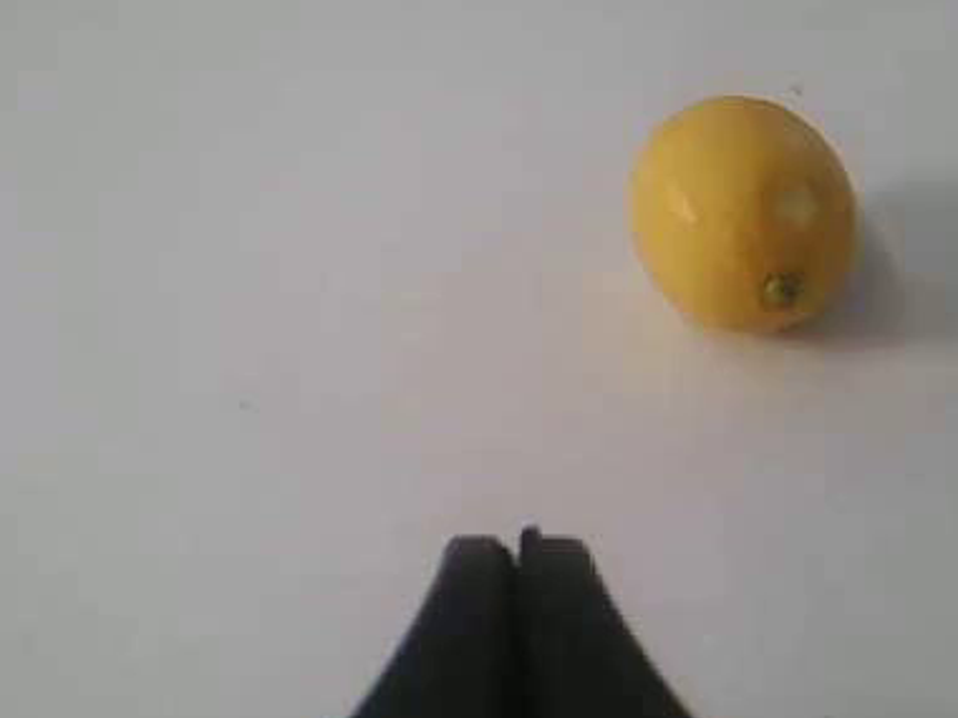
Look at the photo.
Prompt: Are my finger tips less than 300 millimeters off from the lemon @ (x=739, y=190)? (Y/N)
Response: Y

